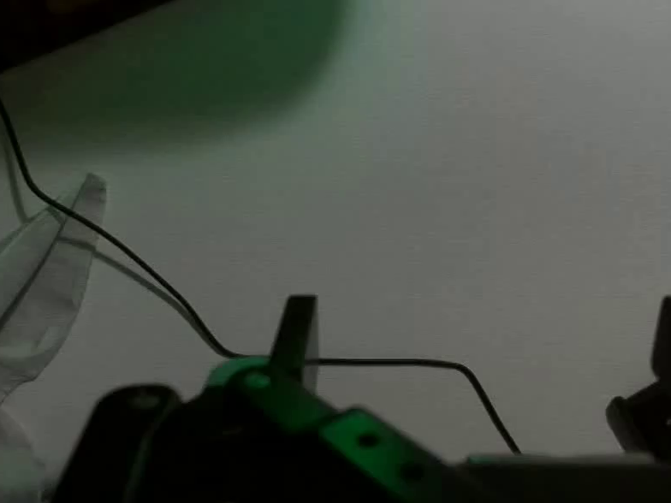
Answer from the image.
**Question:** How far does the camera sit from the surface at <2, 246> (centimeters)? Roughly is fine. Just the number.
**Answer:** 42

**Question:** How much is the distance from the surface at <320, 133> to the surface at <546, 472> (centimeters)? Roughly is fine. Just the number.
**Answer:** 35

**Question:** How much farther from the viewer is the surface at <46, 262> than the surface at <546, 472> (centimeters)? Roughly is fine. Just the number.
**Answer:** 34

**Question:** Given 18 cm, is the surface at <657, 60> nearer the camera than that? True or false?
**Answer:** False

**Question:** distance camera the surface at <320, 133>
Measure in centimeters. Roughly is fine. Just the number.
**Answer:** 42

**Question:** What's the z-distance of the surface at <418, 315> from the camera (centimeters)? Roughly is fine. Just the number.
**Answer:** 44

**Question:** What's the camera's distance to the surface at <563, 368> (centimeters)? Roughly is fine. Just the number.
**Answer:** 45

